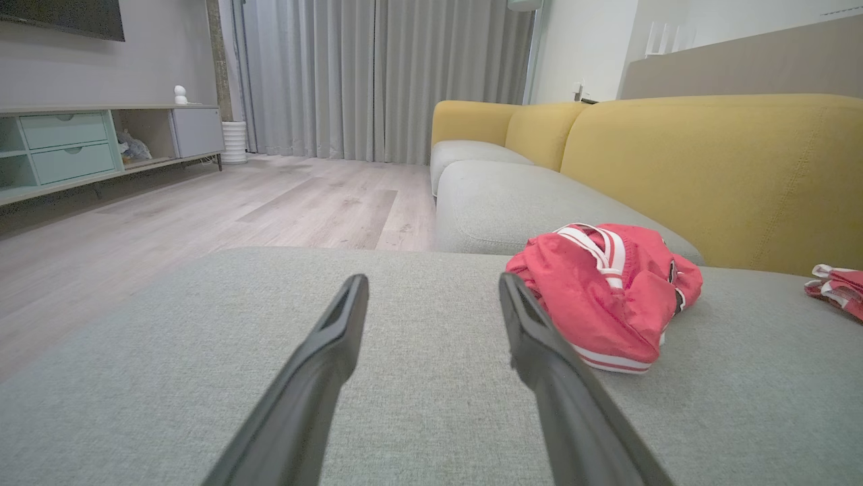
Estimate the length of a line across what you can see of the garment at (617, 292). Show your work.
Real size ≈ 12.1 cm
Endpoints: (549, 233), (663, 333)
Apparent size = sqrt((663 - 549)^2 + (333 - 233)^2) = 152 px
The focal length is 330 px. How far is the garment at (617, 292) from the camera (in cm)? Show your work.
Distance from the camera = focal length * real size / apparent size = 330 * 12.1 / 152 = 26.3 cm
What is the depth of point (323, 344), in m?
0.075
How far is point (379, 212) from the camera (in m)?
1.887
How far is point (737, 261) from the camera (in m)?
0.681
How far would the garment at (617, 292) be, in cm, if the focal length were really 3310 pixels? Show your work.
Distance from the camera = focal length * real size / apparent size = 3310 * 12.1 / 152 = 263.5 cm
